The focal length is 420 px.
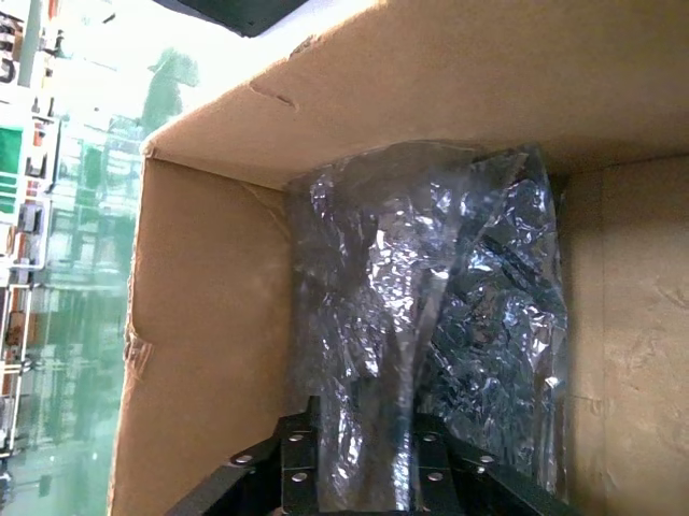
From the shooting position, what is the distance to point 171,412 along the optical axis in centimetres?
23.3

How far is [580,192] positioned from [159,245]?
22.3cm

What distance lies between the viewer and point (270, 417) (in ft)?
0.896

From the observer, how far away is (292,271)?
0.285 meters

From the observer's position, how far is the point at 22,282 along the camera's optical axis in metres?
5.030

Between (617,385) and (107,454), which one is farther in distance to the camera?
(107,454)

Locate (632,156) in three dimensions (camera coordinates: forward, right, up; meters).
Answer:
(0.185, 0.129, 0.044)

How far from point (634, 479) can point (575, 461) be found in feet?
0.077

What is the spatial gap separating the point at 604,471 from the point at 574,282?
3.45 inches

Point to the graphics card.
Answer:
(490, 312)

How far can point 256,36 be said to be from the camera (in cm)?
47.5

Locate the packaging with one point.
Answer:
[431,324]

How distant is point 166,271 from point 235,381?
0.079 metres

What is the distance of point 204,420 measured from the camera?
0.244m

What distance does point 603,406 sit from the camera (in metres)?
0.194

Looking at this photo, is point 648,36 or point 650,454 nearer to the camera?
point 648,36

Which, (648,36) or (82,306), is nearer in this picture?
(648,36)

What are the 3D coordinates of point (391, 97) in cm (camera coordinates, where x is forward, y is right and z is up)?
(15.1, 1.8, 5.7)

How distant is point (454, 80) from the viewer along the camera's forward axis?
13.7cm
